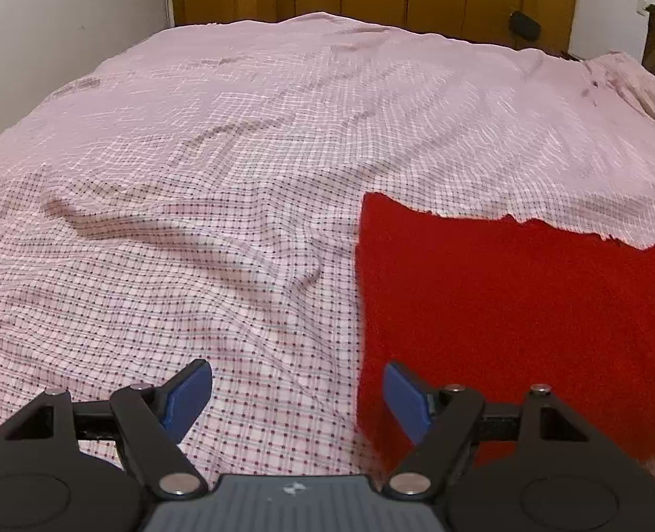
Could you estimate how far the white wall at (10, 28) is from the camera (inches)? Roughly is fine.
The white wall at (10, 28) sits about 51in away.
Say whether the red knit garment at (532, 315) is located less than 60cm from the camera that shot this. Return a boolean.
True
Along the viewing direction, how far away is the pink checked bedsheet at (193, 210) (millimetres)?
Depth: 331mm.
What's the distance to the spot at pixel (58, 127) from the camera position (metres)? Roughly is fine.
The spot at pixel (58, 127) sits about 0.52m away.
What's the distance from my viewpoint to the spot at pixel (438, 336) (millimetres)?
Close to 252mm.
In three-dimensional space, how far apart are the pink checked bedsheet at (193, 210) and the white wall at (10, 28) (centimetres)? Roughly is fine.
About 225cm.
